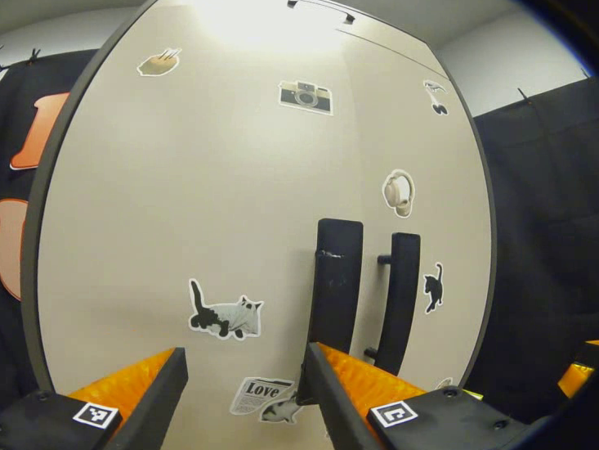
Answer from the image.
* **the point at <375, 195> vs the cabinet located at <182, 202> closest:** the cabinet located at <182, 202>
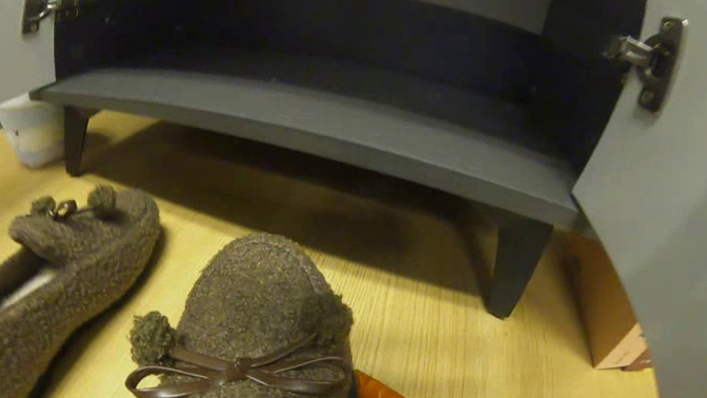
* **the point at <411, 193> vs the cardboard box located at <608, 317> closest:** the cardboard box located at <608, 317>
